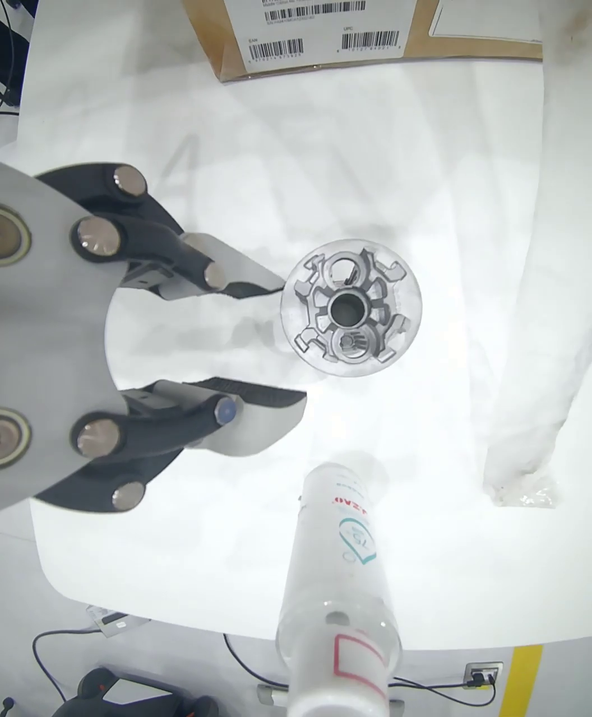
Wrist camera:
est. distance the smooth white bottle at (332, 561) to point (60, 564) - 0.248 metres
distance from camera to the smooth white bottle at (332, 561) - 0.091 metres
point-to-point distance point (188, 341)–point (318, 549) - 0.140 metres
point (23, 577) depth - 0.839 metres
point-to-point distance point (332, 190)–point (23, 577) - 1.476 metres
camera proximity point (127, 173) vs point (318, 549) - point (127, 173)
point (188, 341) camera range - 0.180 metres
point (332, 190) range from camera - 0.165 metres
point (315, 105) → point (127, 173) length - 0.158 metres
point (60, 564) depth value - 0.200 metres
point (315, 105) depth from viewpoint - 0.167 metres
